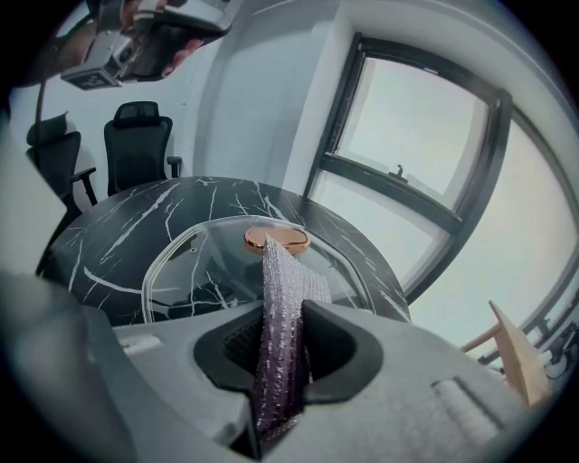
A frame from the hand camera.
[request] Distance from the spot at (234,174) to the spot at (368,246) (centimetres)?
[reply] Best guess: 78.4 cm.
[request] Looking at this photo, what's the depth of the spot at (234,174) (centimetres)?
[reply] It's 74.7 cm away.
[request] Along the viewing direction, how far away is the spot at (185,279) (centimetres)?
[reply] Roughly 13.3 cm.
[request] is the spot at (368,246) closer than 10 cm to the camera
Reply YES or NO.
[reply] NO
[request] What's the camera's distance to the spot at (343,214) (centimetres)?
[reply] The camera is 83.9 cm from the spot at (343,214).
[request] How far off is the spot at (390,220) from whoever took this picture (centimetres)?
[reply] It's about 68.8 cm away.
